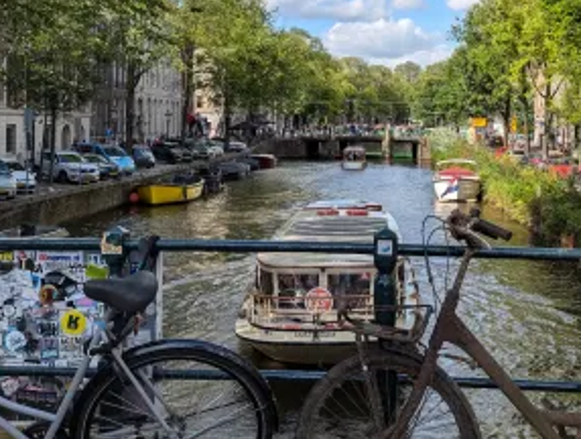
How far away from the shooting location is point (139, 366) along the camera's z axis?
357 cm

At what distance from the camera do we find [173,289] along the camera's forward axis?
1872cm

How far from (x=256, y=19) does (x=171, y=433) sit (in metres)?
62.4

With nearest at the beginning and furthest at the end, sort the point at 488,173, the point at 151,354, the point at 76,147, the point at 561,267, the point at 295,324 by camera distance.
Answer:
1. the point at 151,354
2. the point at 295,324
3. the point at 561,267
4. the point at 488,173
5. the point at 76,147

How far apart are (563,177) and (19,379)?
29.6 metres

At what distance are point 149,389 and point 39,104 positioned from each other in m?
36.7

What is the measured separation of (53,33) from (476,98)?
2051 inches

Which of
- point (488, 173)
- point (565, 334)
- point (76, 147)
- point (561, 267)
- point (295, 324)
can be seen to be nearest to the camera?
point (295, 324)

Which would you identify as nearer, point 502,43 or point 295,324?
point 295,324

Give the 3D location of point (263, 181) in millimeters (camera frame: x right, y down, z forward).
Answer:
(-1823, -2555, 57493)

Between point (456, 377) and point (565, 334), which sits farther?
point (565, 334)

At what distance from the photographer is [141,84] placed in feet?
250

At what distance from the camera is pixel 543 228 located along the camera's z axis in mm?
24380

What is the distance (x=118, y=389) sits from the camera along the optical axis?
3614 millimetres

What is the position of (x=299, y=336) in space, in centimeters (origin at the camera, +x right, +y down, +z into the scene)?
(12, 150, 1137)

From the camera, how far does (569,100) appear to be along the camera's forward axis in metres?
39.0

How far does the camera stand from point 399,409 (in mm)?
3523

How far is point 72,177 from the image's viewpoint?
39.2 metres

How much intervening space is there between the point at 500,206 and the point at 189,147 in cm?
3271

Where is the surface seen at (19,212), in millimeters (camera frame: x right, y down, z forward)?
(-8754, -264, 28096)

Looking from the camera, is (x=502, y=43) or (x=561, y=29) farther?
(x=502, y=43)

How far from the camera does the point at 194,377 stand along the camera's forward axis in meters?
3.66

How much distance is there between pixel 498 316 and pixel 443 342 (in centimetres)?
1267
